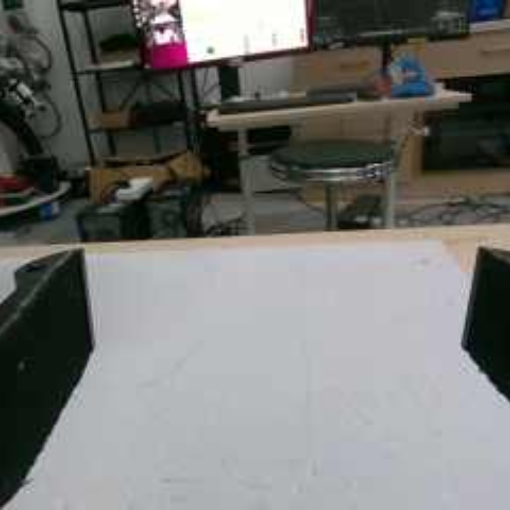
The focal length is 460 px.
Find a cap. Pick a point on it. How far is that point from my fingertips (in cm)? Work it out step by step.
Where the fingertips would meet: at (265, 281), depth: about 11.2 cm
Cap: at (409, 81), depth: about 146.5 cm
Forward = object depth - fingertip depth = 146.5 - 11.2 = 135.3 cm
Right of the fingertips: about 56.4 cm
Down from the fingertips: about -55.6 cm
Straight-line distance = sqrt(forward^2 + right^2 + down^2) = sqrt(135.3^2 + 56.4^2 + (-55.6)^2) = 156.8 cm
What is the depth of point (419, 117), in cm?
239.9
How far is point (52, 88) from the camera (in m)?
3.23
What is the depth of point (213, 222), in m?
2.48
